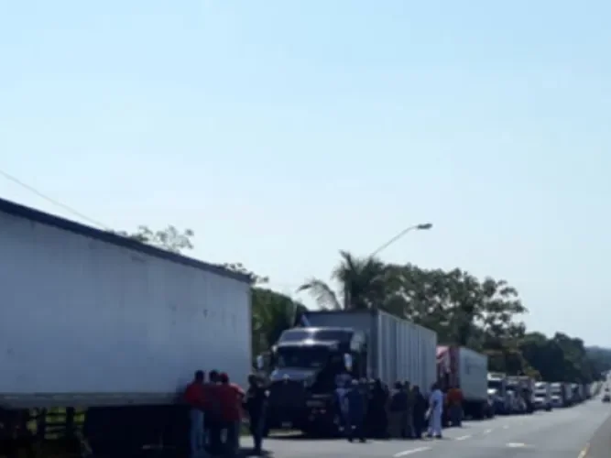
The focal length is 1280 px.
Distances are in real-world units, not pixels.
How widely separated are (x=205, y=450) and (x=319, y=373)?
9.37m

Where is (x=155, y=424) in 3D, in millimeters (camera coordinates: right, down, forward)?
(-2868, 3735, 24530)

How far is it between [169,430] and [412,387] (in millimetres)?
13860

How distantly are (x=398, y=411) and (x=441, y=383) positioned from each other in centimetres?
1505

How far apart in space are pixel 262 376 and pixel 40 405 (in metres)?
11.6

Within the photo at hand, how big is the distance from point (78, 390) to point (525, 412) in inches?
2467

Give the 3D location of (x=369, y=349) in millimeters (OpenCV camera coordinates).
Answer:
(1811, 3403, 36159)

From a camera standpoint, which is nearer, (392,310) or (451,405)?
(451,405)

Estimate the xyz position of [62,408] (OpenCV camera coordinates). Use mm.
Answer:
(-3898, 2891, 20659)

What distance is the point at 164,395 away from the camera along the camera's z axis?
2251 cm

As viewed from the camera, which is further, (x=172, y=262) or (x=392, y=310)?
(x=392, y=310)

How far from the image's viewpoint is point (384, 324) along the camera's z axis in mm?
37306

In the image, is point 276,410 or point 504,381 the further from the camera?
point 504,381

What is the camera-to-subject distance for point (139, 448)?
24363 millimetres

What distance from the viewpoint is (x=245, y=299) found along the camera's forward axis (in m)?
27.5

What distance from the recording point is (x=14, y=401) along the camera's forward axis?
16.7m

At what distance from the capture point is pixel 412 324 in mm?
42844

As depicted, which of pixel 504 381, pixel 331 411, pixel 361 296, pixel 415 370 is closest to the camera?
pixel 331 411

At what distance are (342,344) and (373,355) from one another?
7.10 ft

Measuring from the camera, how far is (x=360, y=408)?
107ft

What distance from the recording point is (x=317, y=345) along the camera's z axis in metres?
34.3

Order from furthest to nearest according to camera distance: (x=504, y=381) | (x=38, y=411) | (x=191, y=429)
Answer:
1. (x=504, y=381)
2. (x=191, y=429)
3. (x=38, y=411)

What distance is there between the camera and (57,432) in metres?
21.1
